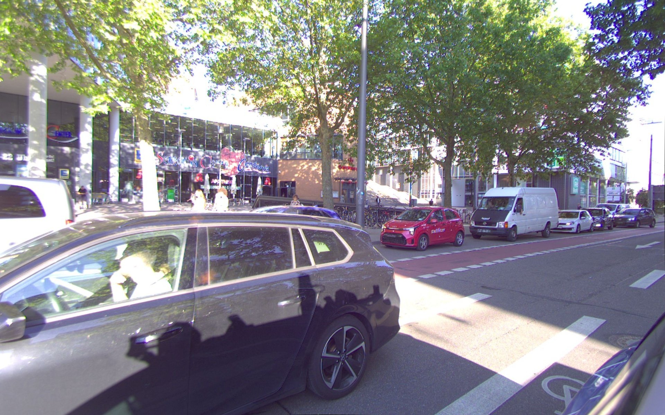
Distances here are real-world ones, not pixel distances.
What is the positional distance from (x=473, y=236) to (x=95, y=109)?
1636 cm

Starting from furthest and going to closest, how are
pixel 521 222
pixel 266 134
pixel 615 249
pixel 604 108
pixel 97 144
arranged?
pixel 97 144, pixel 604 108, pixel 266 134, pixel 521 222, pixel 615 249

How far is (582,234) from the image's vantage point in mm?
18830

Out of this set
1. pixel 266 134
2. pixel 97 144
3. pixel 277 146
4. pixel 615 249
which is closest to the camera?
pixel 615 249

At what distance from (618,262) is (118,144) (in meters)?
39.8

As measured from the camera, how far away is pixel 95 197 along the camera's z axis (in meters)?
31.8

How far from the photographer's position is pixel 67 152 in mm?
28650

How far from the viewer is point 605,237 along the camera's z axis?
16.9 meters

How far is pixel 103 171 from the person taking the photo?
34537 mm

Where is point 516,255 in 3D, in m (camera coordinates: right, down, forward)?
(5.70, 1.51, 10.40)

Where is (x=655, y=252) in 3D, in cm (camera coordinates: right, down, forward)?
(1097, 157, 1151)

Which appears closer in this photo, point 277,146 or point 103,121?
point 103,121

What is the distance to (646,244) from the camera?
1404 cm

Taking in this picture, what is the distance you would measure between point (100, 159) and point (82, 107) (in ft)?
91.8

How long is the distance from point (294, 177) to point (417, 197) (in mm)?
33857

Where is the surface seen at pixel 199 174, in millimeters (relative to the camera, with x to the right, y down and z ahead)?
(-15086, -3239, 40281)

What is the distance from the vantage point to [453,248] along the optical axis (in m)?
11.9

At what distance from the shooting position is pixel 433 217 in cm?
1192

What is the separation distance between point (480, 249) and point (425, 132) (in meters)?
17.3

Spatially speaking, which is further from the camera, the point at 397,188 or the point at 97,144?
the point at 397,188

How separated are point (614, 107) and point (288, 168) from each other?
111 feet

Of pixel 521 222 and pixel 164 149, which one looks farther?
pixel 164 149

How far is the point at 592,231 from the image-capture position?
2093 centimetres
